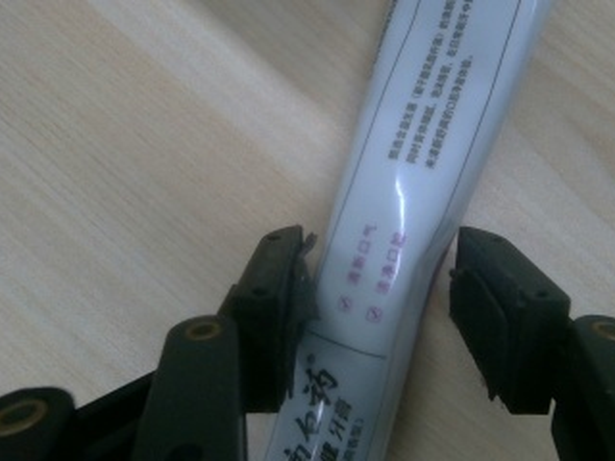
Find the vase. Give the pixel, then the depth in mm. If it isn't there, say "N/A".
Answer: N/A
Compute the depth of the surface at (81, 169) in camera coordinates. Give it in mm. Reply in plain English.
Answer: The camera is 129 mm from the surface at (81, 169).
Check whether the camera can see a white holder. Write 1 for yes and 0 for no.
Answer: 0
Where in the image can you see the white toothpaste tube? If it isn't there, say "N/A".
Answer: (421, 152)
